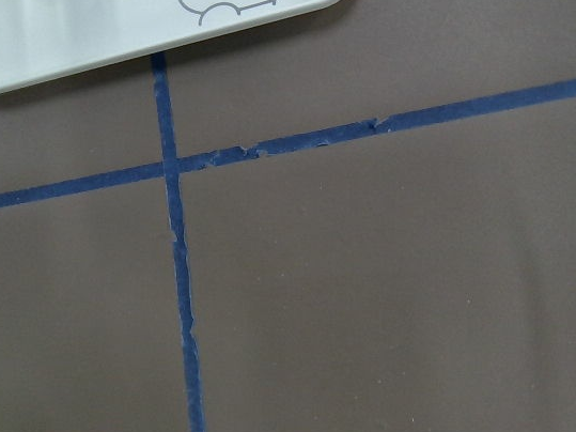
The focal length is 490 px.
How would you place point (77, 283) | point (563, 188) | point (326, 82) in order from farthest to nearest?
point (77, 283), point (326, 82), point (563, 188)

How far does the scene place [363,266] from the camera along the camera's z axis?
0.29 metres

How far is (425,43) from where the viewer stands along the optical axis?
291 millimetres

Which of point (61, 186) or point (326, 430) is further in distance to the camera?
point (61, 186)

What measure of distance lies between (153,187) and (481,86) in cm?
20.8

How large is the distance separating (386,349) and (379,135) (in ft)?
0.40

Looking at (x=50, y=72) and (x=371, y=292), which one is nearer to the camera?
(x=371, y=292)

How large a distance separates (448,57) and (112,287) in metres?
0.25

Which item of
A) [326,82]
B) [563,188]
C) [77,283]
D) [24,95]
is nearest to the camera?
[563,188]

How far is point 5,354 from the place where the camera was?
330mm

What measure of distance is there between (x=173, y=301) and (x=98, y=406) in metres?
0.08

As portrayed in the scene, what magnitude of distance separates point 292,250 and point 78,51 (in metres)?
0.20

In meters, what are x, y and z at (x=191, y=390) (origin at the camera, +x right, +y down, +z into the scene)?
(-0.059, 0.106, 0.302)

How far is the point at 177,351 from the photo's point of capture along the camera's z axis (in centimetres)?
30.5

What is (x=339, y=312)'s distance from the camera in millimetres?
288

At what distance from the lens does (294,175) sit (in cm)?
30.0

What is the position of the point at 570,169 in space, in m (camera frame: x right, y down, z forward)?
(0.152, -0.025, 0.269)

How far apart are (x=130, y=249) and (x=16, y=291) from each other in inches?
3.52

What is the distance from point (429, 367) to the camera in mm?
276

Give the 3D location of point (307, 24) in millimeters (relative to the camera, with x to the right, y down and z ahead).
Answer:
(12, -120, 306)

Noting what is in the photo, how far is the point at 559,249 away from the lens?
0.27 meters

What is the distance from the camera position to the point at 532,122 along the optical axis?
275 mm

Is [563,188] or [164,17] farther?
[164,17]
